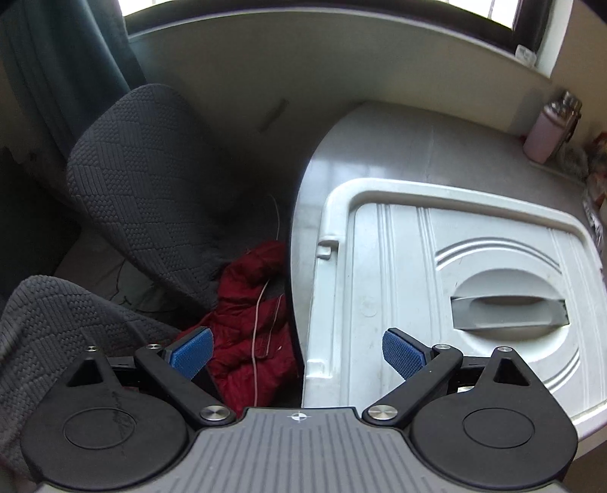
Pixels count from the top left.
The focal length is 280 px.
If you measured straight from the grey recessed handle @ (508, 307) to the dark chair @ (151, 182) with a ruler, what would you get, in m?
0.690 m
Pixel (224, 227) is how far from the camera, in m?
0.808 m
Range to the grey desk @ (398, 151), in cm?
57.8 cm
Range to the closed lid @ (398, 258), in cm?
22.1 cm
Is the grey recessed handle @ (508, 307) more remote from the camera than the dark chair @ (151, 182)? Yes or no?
no
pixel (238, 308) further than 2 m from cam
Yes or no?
no
